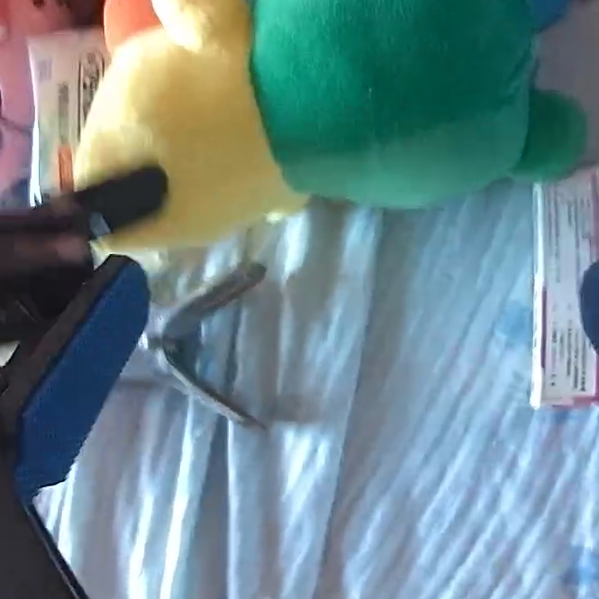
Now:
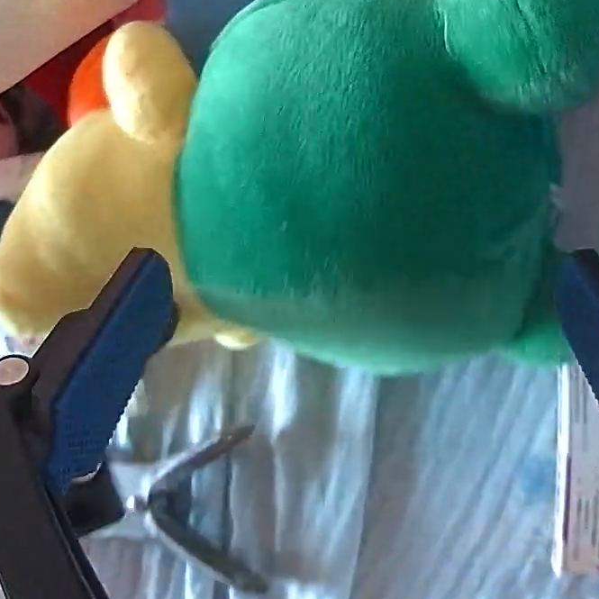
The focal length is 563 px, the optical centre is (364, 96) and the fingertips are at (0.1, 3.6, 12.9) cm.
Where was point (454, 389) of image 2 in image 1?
[444, 238]
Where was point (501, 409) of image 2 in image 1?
[485, 258]
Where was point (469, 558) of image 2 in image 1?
[455, 402]
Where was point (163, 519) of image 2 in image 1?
[173, 361]
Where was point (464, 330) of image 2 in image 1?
[482, 159]
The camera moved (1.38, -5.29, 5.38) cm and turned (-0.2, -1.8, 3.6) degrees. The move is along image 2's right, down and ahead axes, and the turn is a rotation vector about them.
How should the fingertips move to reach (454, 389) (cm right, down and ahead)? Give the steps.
Match in image 1: (444, 238)
Lens distortion: too large to triangulate
Estimated depth ~ 20.0 cm
Right of the camera ~ 3.6 cm
Down from the camera ~ 11.7 cm
From the fingertips = (right, down, depth) - fingertips = (3.6, 11.7, 20.0) - (0.1, 3.6, 12.9) = (3.5, 8.1, 7.1) cm
Between the fingers? no
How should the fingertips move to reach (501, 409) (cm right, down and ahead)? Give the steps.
Match in image 1: (485, 258)
Lens distortion: too large to triangulate
Estimated depth ~ 19.1 cm
Right of the camera ~ 5.4 cm
Down from the camera ~ 12.3 cm
From the fingertips = (right, down, depth) - fingertips = (5.4, 12.3, 19.1) - (0.1, 3.6, 12.9) = (5.3, 8.7, 6.2) cm
Between the fingers? no
